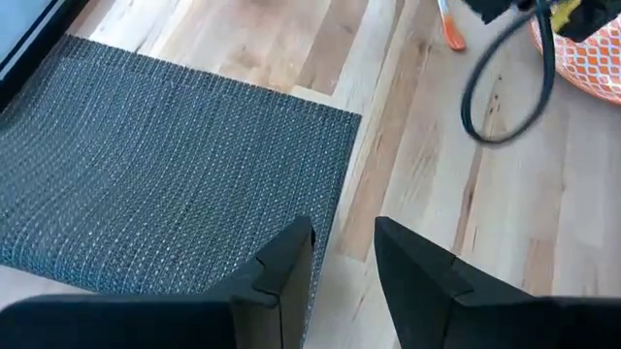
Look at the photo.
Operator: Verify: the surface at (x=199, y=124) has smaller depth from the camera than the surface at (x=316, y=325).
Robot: No.
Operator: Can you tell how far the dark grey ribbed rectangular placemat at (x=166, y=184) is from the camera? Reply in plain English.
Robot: Looking through the camera, the dark grey ribbed rectangular placemat at (x=166, y=184) is about 30.4 cm away.
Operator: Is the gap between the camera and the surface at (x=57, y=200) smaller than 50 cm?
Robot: Yes.
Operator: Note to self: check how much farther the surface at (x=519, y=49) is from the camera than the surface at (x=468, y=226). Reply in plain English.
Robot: Subtracting the depth of the surface at (x=468, y=226) from that of the surface at (x=519, y=49) gives 7.1 cm.
